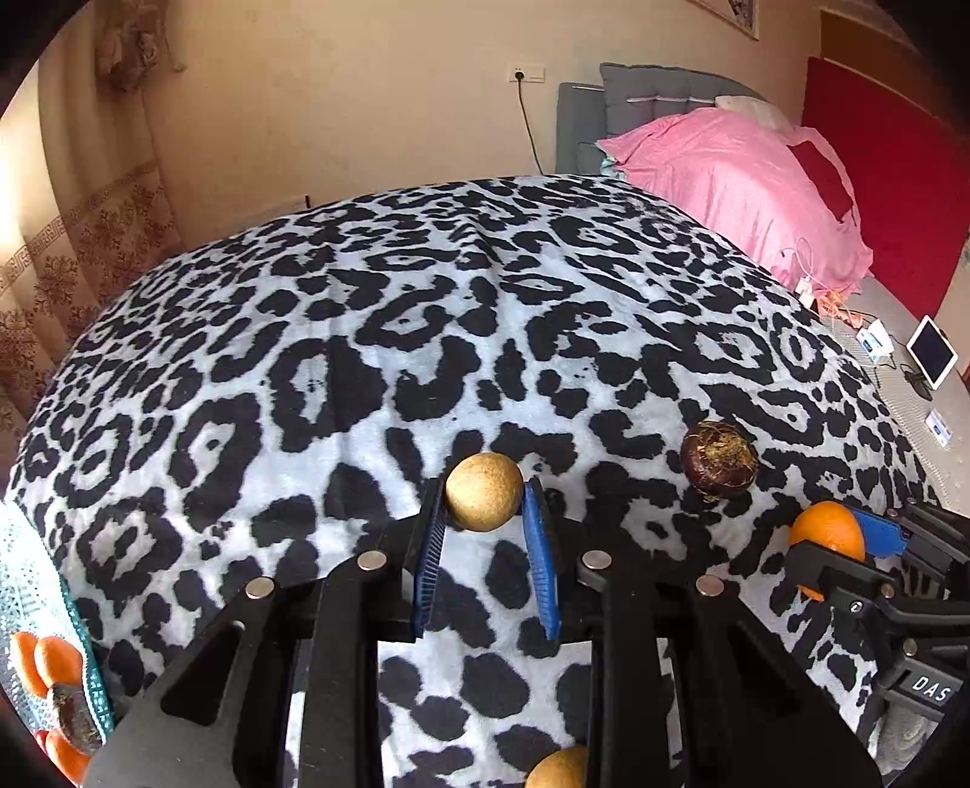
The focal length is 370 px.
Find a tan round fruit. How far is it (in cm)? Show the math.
Pixel: (483, 488)
Edges: (450, 510), (520, 472)
Size in pixels = sqrt((520 - 450)**2 + (510 - 472)**2) = 80 px
Physical size ~ 2.6 cm
Depth = focal length * physical size / size in pixels = 370 * 2.6 / 80 = 12.0 cm
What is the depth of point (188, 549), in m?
0.13
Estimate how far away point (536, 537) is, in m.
0.09
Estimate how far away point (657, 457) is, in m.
0.17
